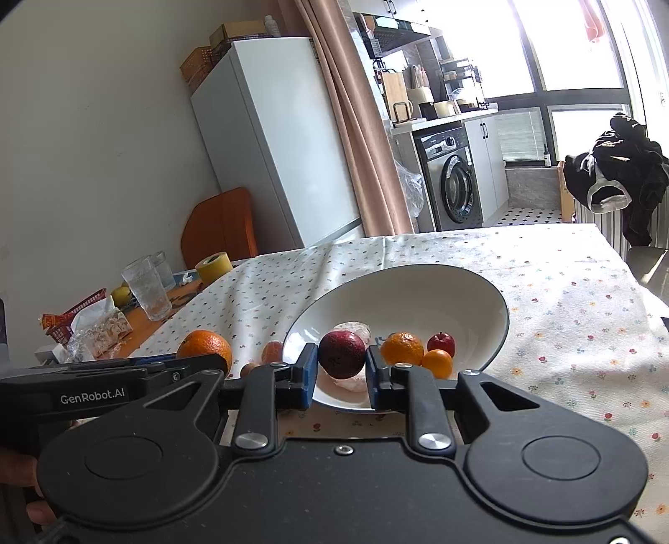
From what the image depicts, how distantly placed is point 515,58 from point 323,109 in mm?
2027

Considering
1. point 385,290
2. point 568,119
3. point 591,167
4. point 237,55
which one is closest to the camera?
point 385,290

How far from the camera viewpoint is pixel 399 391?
0.301 ft

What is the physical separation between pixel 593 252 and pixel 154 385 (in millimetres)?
465

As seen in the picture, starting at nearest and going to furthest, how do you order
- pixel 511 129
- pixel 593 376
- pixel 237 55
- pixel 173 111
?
pixel 593 376 → pixel 237 55 → pixel 173 111 → pixel 511 129

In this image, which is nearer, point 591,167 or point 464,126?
point 591,167

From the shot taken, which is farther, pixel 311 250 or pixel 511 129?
pixel 511 129

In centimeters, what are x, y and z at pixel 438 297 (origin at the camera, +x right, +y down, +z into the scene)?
(9.9, 2.2, 31.7)

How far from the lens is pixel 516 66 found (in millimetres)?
1882

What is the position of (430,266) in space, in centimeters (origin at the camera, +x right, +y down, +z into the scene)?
(9.6, -1.1, 34.0)

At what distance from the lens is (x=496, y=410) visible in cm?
6.5

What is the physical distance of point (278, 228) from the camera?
3.925ft

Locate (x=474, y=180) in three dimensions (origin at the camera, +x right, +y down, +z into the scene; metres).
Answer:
(0.906, -0.665, 1.966)

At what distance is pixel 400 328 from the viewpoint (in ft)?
1.02

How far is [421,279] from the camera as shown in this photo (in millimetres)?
339

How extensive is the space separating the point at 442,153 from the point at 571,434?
1.87 m

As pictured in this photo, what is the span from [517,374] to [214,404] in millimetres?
226

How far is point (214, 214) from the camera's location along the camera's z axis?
1282mm

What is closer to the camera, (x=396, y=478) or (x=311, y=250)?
(x=396, y=478)

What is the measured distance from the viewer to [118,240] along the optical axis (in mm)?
1105

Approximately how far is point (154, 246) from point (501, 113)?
277.0 centimetres

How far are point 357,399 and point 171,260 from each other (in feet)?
4.47

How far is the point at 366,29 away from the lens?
1.31 meters
